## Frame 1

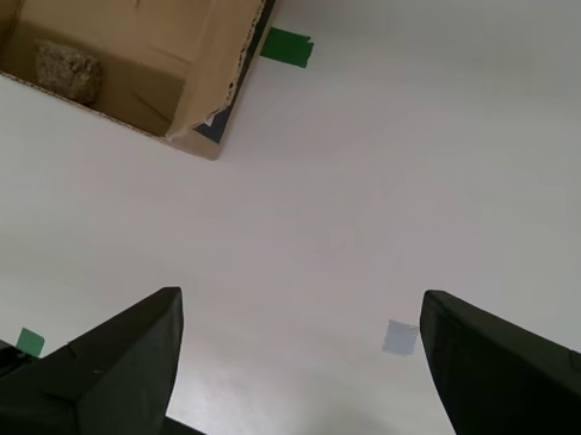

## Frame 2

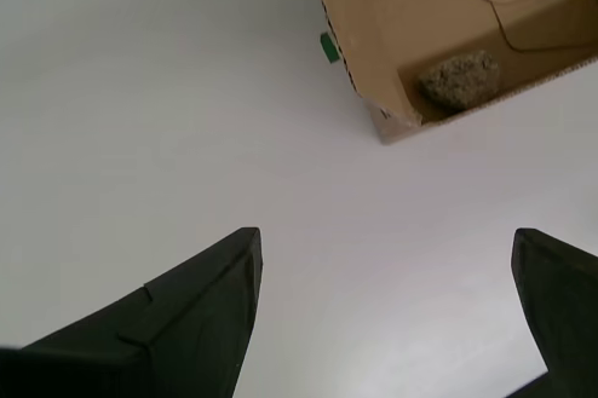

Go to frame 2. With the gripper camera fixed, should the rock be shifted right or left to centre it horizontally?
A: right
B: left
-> B
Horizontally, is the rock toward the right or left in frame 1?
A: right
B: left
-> B
